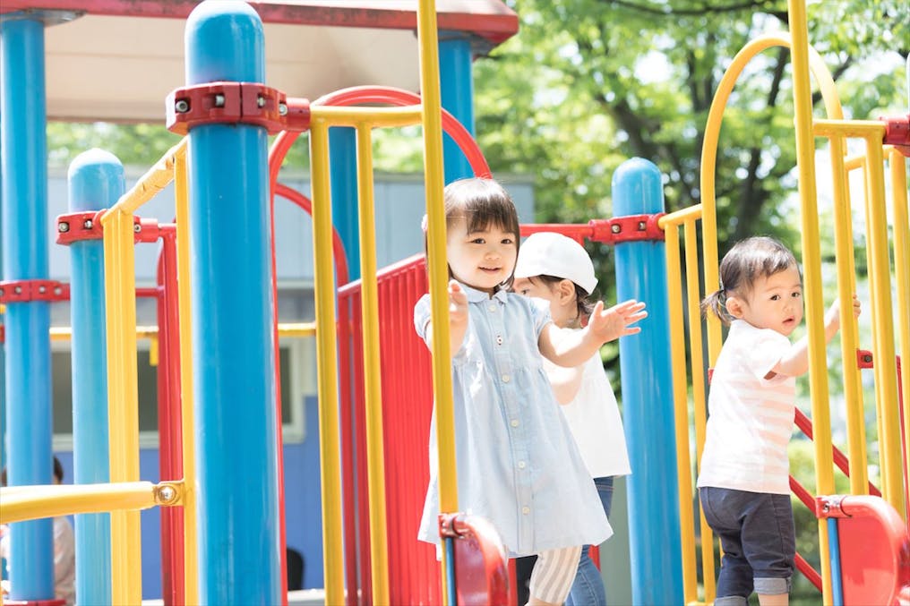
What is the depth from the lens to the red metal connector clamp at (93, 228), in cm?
422.3
